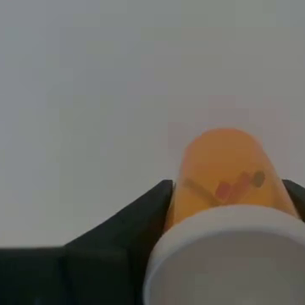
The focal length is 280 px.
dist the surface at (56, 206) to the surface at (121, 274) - 4.6in
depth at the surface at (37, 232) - 6.8in
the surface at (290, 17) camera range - 4.9in
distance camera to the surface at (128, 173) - 6.1in
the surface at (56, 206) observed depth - 6.5in
